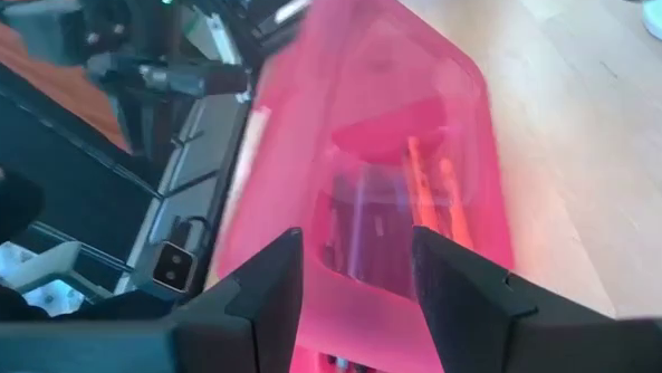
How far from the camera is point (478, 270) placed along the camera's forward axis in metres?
0.073

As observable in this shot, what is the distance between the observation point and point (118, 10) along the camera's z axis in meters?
0.240

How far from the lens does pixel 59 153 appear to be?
1.827 metres

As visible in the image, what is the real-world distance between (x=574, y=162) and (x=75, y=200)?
2209 millimetres

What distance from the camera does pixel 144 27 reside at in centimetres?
24.3

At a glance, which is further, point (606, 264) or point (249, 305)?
point (606, 264)

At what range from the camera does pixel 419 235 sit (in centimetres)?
10.5

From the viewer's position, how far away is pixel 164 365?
35mm

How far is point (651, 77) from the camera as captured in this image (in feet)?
0.833

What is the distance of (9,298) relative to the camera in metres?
0.547

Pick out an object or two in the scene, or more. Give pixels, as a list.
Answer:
- box (365, 151)

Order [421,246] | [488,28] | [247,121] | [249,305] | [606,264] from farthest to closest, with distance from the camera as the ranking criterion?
[247,121] > [488,28] > [606,264] > [421,246] > [249,305]

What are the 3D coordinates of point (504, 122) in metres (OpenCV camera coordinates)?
(0.144, -0.053, 0.298)

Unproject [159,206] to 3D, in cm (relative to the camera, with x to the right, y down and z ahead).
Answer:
(-104.1, 11.8, 216.5)

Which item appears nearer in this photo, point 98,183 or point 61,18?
point 61,18

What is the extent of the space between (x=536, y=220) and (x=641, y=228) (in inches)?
2.08

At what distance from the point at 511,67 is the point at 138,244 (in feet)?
7.311

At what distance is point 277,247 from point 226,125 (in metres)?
0.527
